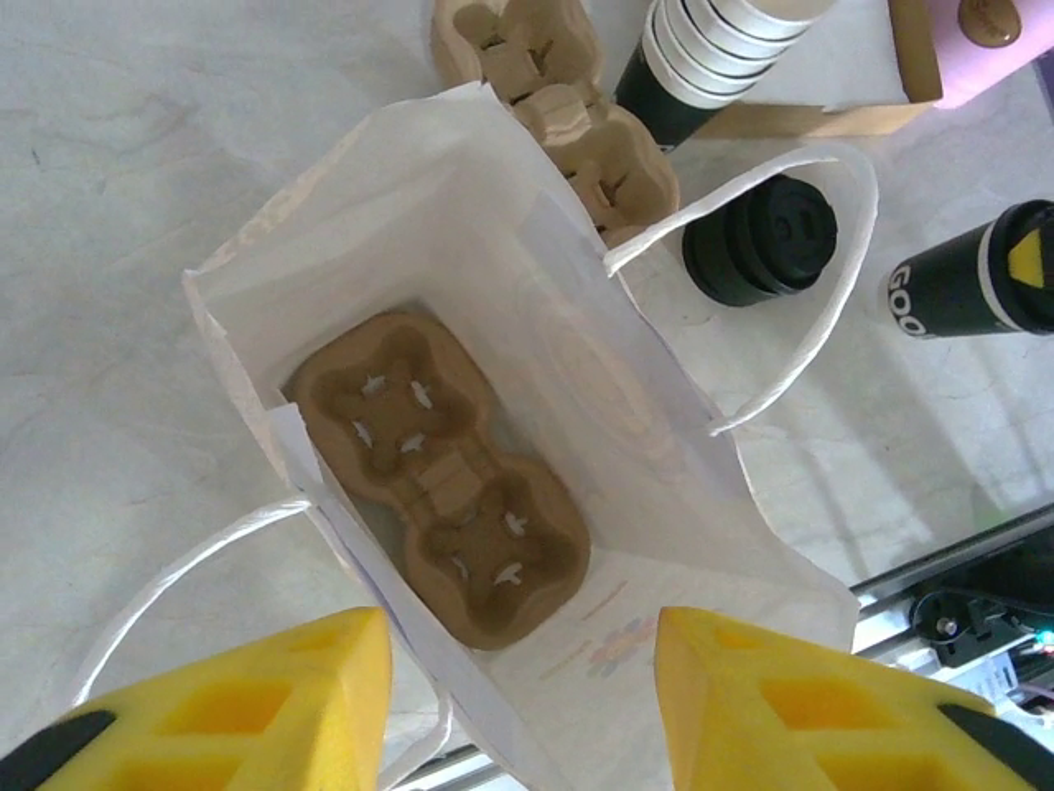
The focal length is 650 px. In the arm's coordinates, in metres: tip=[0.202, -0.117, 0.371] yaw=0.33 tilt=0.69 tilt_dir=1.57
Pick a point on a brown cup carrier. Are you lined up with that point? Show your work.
Brown cup carrier: at (392, 399)
Going straight down, the gripper lands at: (383, 549)
Gap right in the image ≈ 0.004 m
Gap up in the image ≈ 0.099 m
Image right, in the arm's axes = (cos(yaw), sin(yaw)) = (cos(0.33), sin(0.33)) = (0.946, 0.324)
Image up, in the arm's axes = (-sin(yaw), cos(yaw)) = (-0.324, 0.946)
Move = gap right * image right + gap up * image up = 0.004 * (0.946, 0.324) + 0.099 * (-0.324, 0.946) = (-0.028, 0.095) m
Target = tip + move = (0.202, -0.117) + (-0.028, 0.095) = (0.174, -0.022) m
Length of the move = sqrt((-0.028)^2 + 0.095^2) = 0.099 m
Lined up (within 0.02 m)? 0.099 >= 0.02, so no
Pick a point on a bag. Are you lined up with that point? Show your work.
Bag: at (437, 213)
Going straight down, the gripper lands at: (383, 549)
Gap right in the image ≈ 0.007 m
Gap up in the image ≈ 0.144 m
Image right, in the arm's axes = (cos(yaw), sin(yaw)) = (cos(0.33), sin(0.33)) = (0.946, 0.324)
Image up, in the arm's axes = (-sin(yaw), cos(yaw)) = (-0.324, 0.946)
Move = gap right * image right + gap up * image up = 0.007 * (0.946, 0.324) + 0.144 * (-0.324, 0.946) = (-0.040, 0.138) m
Target = tip + move = (0.202, -0.117) + (-0.040, 0.138) = (0.162, 0.021) m
Length of the move = sqrt((-0.040)^2 + 0.138^2) = 0.144 m
Lined up (within 0.02 m)? 0.144 >= 0.02, so no
